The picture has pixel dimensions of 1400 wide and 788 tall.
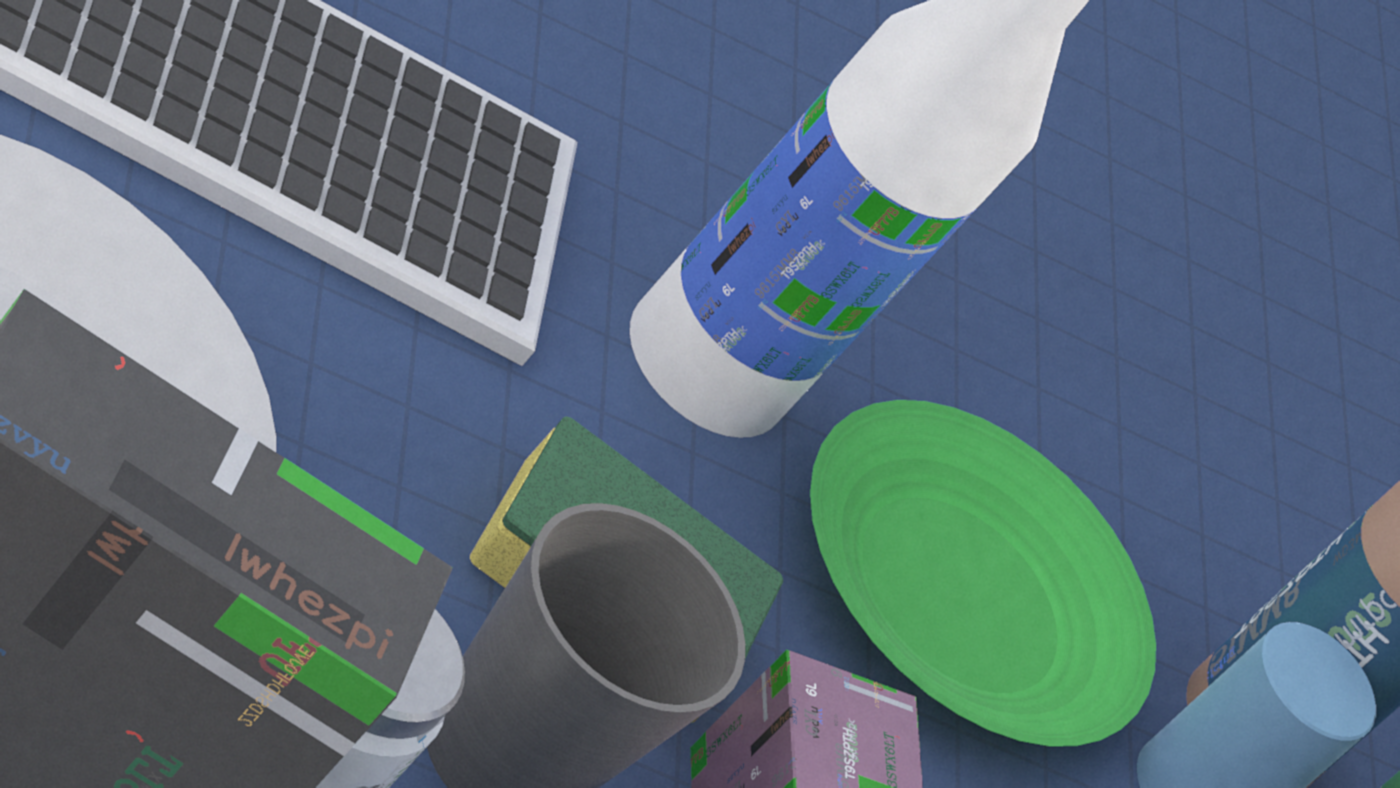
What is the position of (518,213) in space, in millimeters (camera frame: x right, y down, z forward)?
(-74, -74, 1998)

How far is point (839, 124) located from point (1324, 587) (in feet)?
0.948

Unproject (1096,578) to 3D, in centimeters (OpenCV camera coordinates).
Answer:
(16.7, 7.8, 206.1)

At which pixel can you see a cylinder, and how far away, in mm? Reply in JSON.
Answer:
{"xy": [1266, 718], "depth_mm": 1964}

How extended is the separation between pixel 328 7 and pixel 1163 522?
0.432 m

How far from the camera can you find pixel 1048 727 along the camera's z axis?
1.982m

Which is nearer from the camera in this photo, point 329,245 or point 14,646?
point 14,646

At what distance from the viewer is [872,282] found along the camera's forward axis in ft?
6.379

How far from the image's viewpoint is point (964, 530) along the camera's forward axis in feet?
6.726

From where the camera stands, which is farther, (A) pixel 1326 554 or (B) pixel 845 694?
(A) pixel 1326 554

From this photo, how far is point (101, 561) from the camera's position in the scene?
1500 millimetres

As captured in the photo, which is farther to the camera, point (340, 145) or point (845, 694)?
point (340, 145)

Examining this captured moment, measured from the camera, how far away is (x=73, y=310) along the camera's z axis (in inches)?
72.47

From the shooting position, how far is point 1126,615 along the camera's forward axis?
2.051m

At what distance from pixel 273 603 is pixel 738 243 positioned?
1.630 ft

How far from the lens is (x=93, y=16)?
192.7 cm

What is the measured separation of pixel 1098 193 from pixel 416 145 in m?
0.403

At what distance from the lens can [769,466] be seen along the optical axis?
201.3 centimetres
